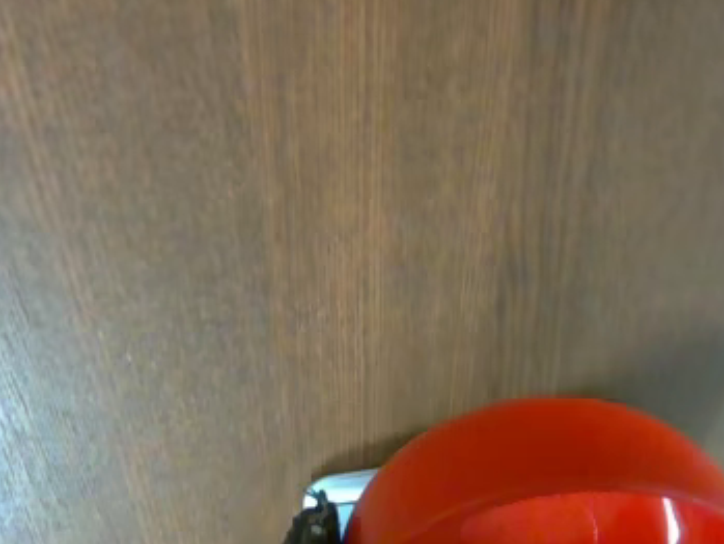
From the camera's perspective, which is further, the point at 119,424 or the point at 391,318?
the point at 391,318

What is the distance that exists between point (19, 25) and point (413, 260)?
0.510 ft

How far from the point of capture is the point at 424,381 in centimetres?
30.5

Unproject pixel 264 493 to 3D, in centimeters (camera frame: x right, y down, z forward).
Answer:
(-4.4, 10.1, 30.3)

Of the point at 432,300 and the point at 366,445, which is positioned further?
the point at 366,445

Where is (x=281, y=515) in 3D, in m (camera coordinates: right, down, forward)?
(-0.038, 0.116, 0.314)

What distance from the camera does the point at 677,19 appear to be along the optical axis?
0.861 ft

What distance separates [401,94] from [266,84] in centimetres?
4.8

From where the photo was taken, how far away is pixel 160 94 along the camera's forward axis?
20.8 centimetres

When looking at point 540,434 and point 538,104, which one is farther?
point 538,104

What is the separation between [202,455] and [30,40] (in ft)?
0.558

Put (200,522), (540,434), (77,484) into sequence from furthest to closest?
(200,522)
(77,484)
(540,434)

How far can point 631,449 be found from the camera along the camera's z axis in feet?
0.269

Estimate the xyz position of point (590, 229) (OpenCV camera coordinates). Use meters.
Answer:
(0.100, -0.018, 0.297)

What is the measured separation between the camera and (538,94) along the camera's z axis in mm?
256

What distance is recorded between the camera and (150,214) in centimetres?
22.4

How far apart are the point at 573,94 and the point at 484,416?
202mm

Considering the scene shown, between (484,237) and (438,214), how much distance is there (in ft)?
0.083

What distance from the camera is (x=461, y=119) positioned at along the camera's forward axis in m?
0.249

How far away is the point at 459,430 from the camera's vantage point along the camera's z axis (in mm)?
89

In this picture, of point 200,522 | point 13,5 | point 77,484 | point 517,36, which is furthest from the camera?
point 200,522

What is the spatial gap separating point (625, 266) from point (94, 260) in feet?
0.760

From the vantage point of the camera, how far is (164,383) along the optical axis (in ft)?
0.843
